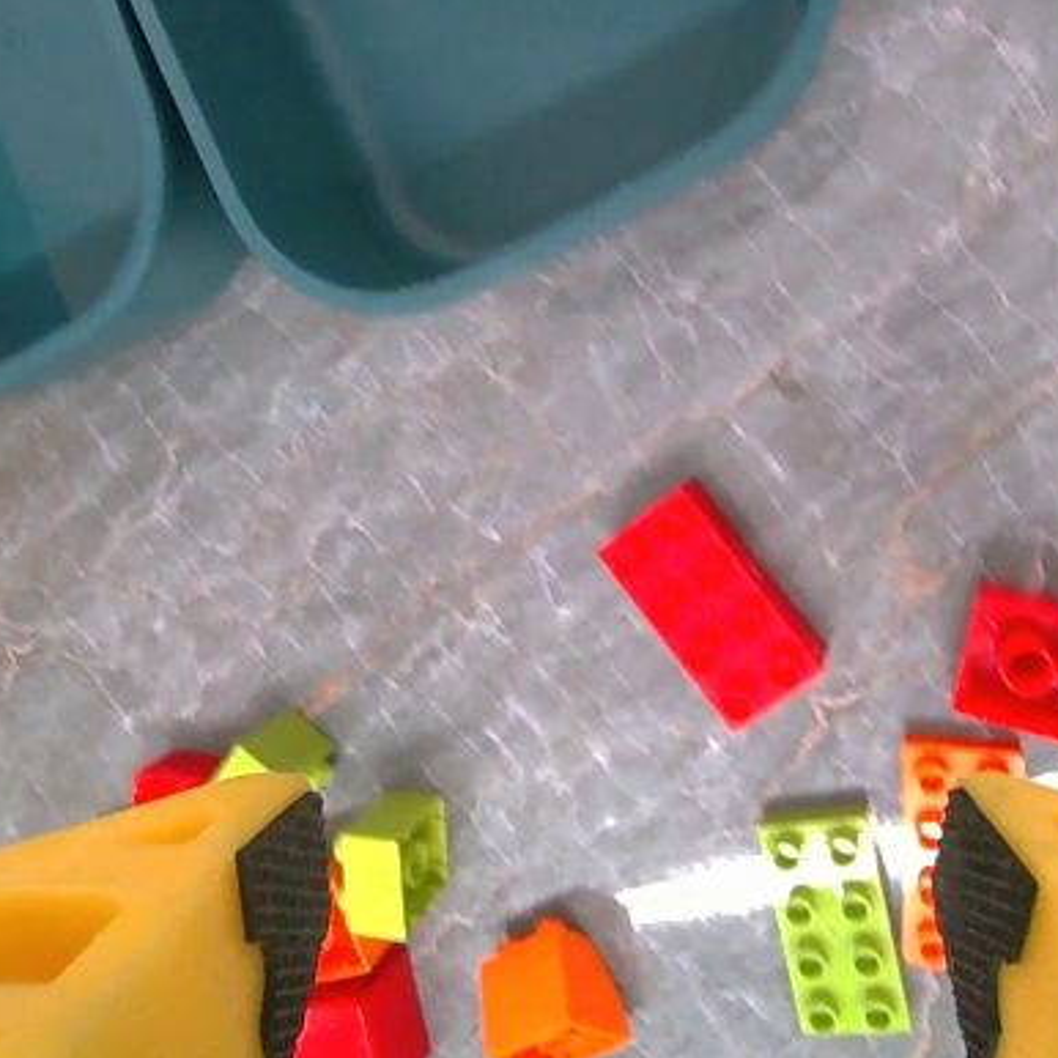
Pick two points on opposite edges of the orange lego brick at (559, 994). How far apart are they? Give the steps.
Physical size: about 4.0 cm
Endpoints: (483, 1028), (608, 973)
Apparent size = sqrt((608 - 483)^2 + (1028 - 973)^2) = 137 px
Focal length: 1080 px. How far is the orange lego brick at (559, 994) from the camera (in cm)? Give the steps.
Depth = focal length * physical size / apparent size = 1080 * 4.0 / 137 = 31.5 cm
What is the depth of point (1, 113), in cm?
36.1
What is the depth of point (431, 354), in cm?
33.0
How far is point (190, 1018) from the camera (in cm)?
6.7
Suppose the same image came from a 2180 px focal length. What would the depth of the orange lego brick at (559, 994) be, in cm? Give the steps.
Depth = focal length * physical size / apparent size = 2180 * 4.0 / 137 = 63.6 cm
